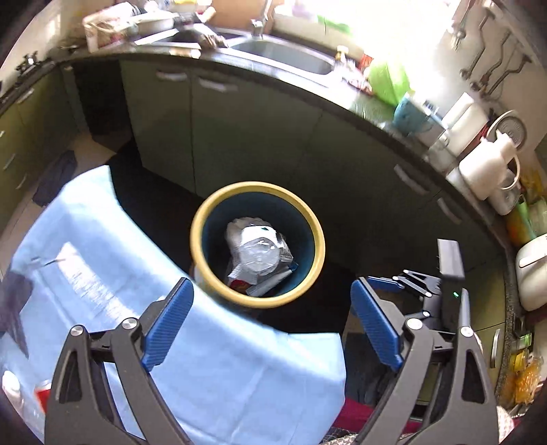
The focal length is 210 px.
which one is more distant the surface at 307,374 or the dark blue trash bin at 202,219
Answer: Ranking the surface at 307,374 and the dark blue trash bin at 202,219 by depth, the farther comes out as the dark blue trash bin at 202,219.
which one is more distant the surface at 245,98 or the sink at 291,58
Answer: Ranking the surface at 245,98 and the sink at 291,58 by depth, the farther comes out as the sink at 291,58.
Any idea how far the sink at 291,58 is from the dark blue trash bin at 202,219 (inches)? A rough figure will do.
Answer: The segment joining the sink at 291,58 and the dark blue trash bin at 202,219 has a length of 31 inches.
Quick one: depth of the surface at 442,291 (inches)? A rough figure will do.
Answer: The distance between the lens and the surface at 442,291 is 6 inches.
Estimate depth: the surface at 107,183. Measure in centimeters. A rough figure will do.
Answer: From where the picture was taken, the surface at 107,183 is about 32 centimeters away.
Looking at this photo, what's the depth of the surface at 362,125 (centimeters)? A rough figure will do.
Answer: The depth of the surface at 362,125 is 44 centimeters.
